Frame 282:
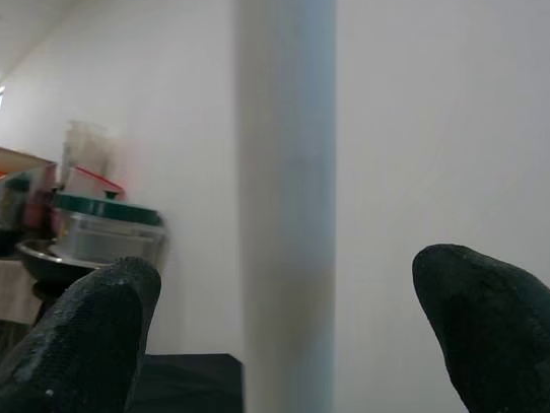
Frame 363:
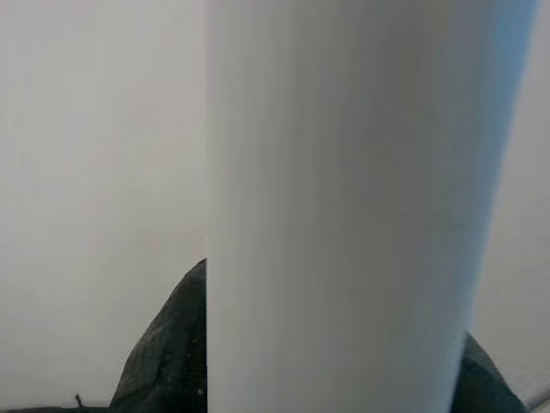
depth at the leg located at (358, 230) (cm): 5.4
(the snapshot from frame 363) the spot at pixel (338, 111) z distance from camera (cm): 5.0
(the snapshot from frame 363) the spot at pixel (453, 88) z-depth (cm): 5.2
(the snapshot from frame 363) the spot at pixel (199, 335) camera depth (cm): 6.3
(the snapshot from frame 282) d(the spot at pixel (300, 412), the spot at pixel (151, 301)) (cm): 4.9
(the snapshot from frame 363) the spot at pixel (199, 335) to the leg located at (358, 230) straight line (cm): 2.9
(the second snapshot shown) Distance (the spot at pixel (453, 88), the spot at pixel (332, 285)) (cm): 2.9
